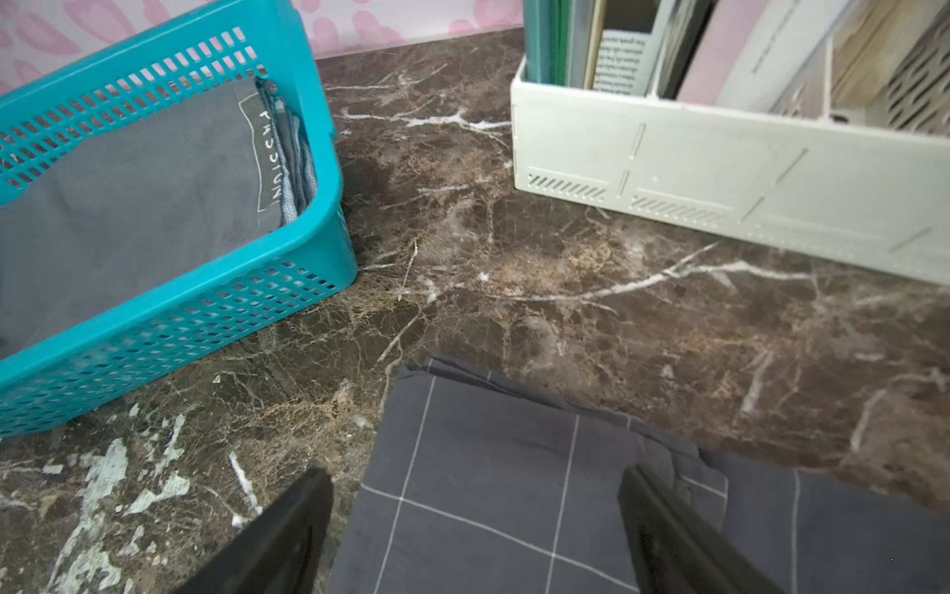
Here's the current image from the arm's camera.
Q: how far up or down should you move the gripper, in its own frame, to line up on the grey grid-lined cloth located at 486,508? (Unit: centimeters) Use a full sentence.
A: The TCP, moving up or down in the gripper frame to center on the grey grid-lined cloth located at 486,508, needs to go 11.0 centimeters down.
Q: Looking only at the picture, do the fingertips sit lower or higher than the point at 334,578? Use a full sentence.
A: The fingertips are higher in the picture.
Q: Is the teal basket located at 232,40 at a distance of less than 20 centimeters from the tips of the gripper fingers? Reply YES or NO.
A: NO.
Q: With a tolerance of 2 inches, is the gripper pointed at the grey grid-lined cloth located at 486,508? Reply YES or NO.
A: NO.
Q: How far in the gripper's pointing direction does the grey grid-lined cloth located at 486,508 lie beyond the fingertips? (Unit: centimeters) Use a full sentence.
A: The gripper's remaining advance to be level with the grey grid-lined cloth located at 486,508 is 6.6 centimeters.
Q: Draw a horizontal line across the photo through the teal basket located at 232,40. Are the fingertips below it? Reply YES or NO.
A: YES.
